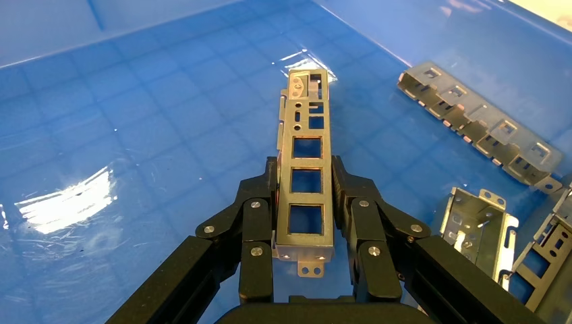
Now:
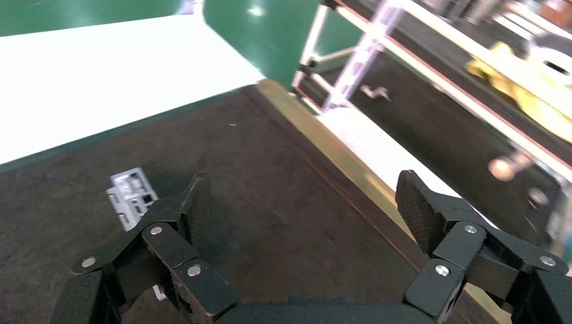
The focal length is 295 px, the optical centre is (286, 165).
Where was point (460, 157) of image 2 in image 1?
out of view
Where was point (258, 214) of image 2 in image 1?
out of view
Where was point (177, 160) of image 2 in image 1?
out of view
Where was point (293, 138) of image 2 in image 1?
out of view
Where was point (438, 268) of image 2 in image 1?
on the gripper
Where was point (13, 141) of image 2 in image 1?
out of view
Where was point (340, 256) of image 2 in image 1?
out of view
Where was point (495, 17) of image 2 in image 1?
out of view
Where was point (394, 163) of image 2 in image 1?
out of view
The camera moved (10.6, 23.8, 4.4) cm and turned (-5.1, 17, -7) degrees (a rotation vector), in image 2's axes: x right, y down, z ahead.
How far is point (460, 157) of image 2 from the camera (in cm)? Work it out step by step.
Same point in image 1: out of view, so can't triangulate
Estimated depth ≈ 118.6 cm
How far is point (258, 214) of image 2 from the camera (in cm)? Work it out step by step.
Same point in image 1: out of view, so can't triangulate
Estimated depth ≈ 32.5 cm
